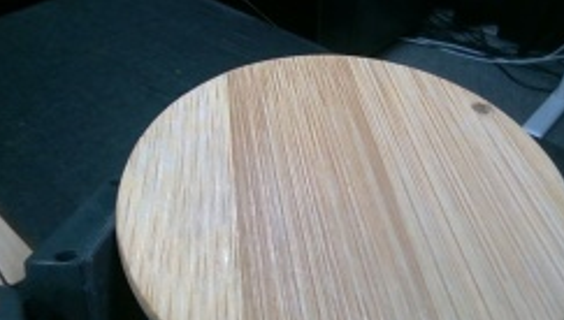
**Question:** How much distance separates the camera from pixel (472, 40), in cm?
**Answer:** 191.3 cm

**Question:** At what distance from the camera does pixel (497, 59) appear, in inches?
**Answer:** 71.5 in

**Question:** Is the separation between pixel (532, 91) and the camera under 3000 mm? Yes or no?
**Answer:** yes

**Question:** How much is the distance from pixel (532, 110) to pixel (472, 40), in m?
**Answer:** 0.441 m

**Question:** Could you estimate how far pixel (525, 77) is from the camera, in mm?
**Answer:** 1731 mm

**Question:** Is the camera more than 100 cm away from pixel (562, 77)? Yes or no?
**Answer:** yes

